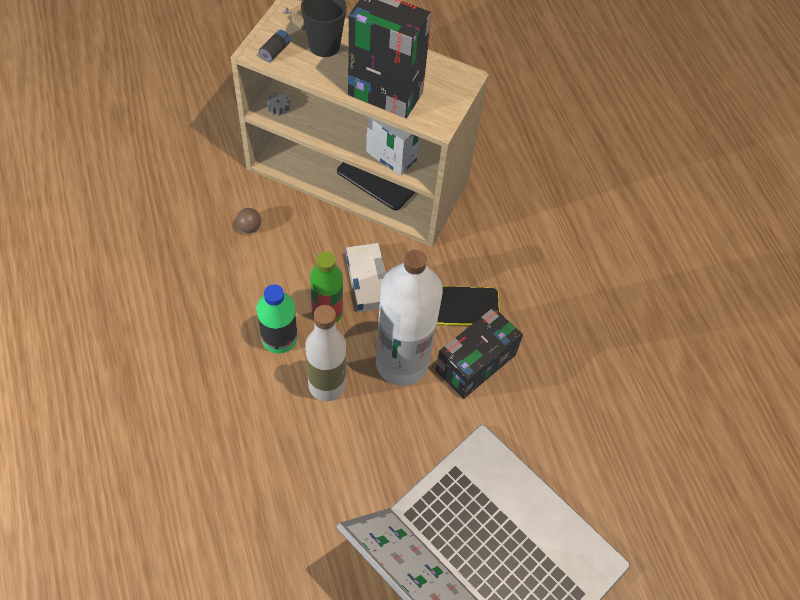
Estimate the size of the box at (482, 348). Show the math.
Actual span ≈ 13.9 cm
Edge pixels: (445, 380), (511, 324)
Apparent span = √((511 − 445)² + (380 − 324)²) = 87 px
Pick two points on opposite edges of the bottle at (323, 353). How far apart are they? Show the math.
Actual span ≈ 5.7 cm
Edge pixels: (306, 353), (345, 353)
Apparent span = 345 − 306 = 39 px
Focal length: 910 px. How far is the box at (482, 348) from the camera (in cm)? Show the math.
Distance from the camera = focal length × actual span ÷ apparent span = 910 × 13.9 ÷ 87 = 145.4 cm
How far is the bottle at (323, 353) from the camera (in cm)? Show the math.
Distance from the camera = focal length × actual span ÷ apparent span = 910 × 5.7 ÷ 39 = 133.0 cm
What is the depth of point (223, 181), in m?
1.66
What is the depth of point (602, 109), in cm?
179.8
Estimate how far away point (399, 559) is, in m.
1.22
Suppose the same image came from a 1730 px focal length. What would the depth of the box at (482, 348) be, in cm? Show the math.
Distance from the camera = focal length × actual span ÷ apparent span = 1730 × 13.9 ÷ 87 = 276.4 cm
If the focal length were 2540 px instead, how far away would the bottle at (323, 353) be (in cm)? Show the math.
Distance from the camera = focal length × actual span ÷ apparent span = 2540 × 5.7 ÷ 39 = 371.2 cm
